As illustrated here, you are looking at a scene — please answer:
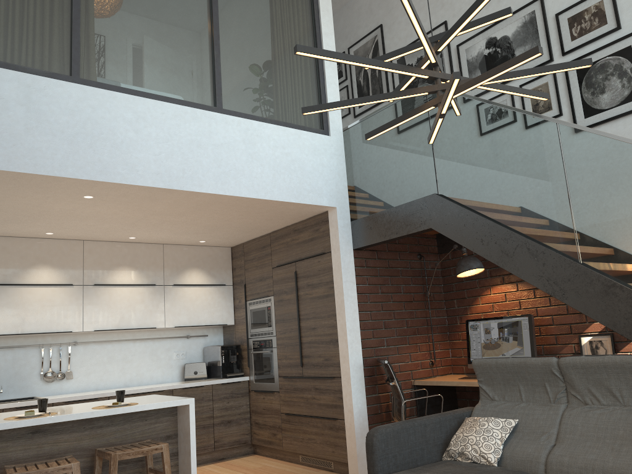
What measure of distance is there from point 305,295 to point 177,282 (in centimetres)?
168

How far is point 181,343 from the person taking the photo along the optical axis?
6.45 meters

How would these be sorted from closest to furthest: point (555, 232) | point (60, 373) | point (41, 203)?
point (555, 232) → point (41, 203) → point (60, 373)

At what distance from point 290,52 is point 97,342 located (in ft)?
11.9

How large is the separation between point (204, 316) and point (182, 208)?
1980mm

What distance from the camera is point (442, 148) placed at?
438cm

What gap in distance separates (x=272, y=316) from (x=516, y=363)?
9.69 ft

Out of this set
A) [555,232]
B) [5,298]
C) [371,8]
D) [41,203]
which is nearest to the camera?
[555,232]

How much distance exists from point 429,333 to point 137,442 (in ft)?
9.77

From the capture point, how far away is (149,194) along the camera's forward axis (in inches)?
167

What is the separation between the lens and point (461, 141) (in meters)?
4.23

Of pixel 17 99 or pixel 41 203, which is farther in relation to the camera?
pixel 41 203

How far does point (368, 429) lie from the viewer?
15.8 ft

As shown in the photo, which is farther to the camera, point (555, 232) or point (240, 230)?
point (240, 230)

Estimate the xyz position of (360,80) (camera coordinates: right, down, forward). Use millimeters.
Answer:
(573, -2004, 7009)

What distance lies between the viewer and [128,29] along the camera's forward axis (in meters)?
4.25

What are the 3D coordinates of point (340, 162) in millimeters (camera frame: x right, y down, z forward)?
(234, -719, 5251)

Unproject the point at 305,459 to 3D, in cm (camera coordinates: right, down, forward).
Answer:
(-11, 218, 535)

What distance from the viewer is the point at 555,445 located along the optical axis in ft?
10.2

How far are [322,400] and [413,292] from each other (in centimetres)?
139

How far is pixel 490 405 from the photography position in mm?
3665

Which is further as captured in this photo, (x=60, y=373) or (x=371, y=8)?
(x=371, y=8)

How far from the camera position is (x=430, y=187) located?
14.6 feet
